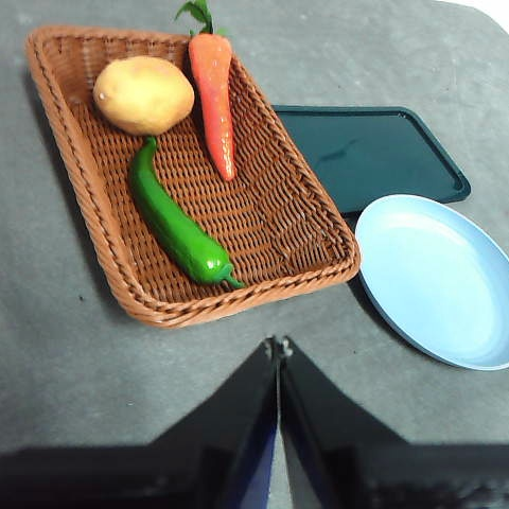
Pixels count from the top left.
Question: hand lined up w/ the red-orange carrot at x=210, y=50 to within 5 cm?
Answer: no

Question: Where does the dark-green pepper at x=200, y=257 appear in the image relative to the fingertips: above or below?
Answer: above

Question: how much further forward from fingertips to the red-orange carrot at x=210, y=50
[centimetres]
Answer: 36.5 cm

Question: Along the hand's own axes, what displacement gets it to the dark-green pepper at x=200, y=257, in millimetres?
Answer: 56 mm to the left / 51 mm down / 209 mm forward

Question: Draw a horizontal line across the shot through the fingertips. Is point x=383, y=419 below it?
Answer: yes

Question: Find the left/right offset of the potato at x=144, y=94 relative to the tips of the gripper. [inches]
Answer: 4.3 in to the left

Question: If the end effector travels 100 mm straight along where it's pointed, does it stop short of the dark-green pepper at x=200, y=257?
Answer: yes

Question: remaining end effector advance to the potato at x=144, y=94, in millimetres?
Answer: 301 mm

